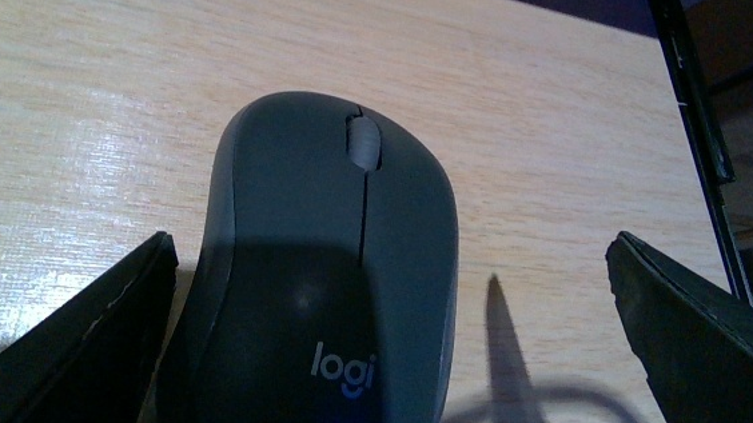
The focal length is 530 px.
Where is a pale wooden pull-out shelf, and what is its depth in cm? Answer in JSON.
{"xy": [91, 35], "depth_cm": 13.7}
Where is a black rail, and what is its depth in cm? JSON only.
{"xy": [684, 63], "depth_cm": 21.6}
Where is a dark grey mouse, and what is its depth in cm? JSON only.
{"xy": [318, 263], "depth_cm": 9.2}
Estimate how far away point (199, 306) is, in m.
0.09
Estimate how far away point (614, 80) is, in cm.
20.4
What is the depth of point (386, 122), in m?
0.12
